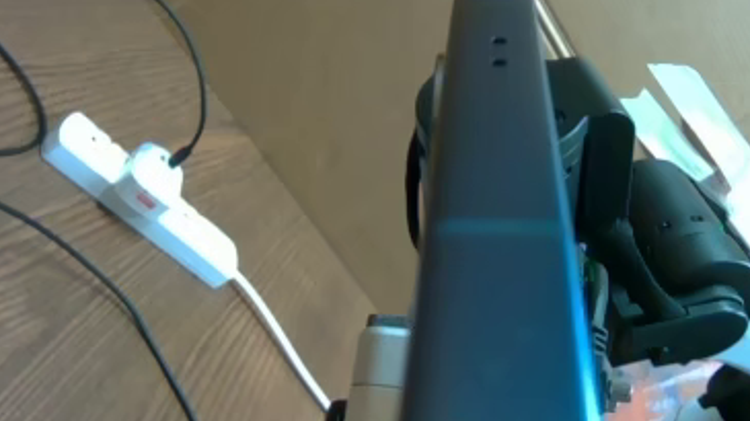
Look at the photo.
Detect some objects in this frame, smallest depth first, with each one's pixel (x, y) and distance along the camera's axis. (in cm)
1. white power strip: [79, 148]; 56.2 cm
2. white plug adapter: [146, 183]; 57.5 cm

